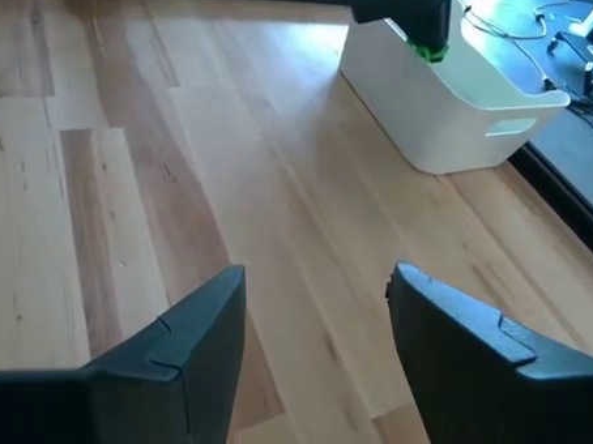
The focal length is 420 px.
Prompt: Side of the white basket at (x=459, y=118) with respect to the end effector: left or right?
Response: right

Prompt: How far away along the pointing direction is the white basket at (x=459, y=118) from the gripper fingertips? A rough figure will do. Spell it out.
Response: twenty-three centimetres

